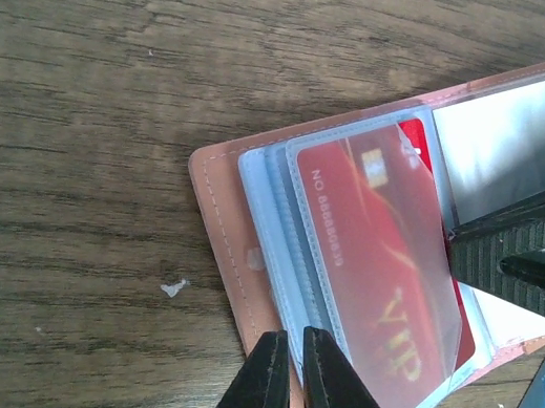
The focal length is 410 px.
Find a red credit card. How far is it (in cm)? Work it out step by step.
Location: (368, 185)
Edges: (357, 134), (423, 400)
Size in pixels = √((423 − 357)² + (400 − 134)²) = 274 px
Real size ≈ 8.6 cm
Depth = focal length × real size / size in pixels = 410 × 8.6 / 274 = 12.9 cm
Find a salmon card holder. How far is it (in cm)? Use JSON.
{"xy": [225, 209], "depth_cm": 11.5}
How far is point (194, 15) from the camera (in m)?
0.118
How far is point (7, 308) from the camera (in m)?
0.098
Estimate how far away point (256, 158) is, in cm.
10.9
